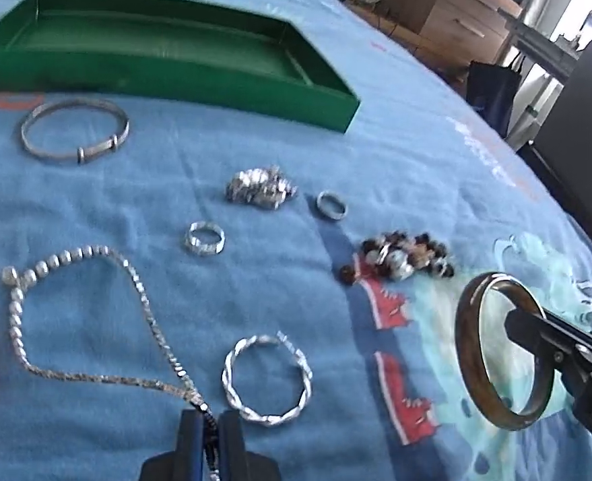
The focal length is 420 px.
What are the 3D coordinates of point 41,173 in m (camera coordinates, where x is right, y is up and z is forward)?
(-0.135, 0.042, 0.194)

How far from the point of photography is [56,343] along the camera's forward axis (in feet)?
0.47

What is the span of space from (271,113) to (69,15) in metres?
0.28

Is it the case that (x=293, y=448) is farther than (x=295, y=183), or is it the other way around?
(x=295, y=183)

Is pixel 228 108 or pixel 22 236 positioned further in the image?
pixel 228 108

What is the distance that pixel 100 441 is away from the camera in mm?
124

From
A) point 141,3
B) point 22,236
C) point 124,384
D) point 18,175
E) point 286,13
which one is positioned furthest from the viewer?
point 286,13

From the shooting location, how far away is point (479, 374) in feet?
0.52

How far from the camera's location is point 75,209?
186 mm

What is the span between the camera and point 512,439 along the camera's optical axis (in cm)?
20.4

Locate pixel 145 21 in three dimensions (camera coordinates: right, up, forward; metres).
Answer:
(-0.153, 0.254, 0.400)

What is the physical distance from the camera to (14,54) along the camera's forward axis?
213 millimetres

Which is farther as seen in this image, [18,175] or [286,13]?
[286,13]

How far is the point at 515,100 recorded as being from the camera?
1792 millimetres

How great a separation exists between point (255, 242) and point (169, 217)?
4.6cm

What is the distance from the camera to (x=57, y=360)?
0.14 m

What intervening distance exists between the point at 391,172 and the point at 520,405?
0.20 m

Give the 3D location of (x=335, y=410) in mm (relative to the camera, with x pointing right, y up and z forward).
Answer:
(19, -73, 170)

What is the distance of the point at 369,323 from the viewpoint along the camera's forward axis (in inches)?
8.33

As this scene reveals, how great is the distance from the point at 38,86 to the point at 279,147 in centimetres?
17.7

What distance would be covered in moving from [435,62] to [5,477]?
204.5 centimetres

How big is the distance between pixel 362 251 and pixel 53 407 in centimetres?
18.5

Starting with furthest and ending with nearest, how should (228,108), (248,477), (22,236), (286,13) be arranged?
(286,13)
(228,108)
(22,236)
(248,477)
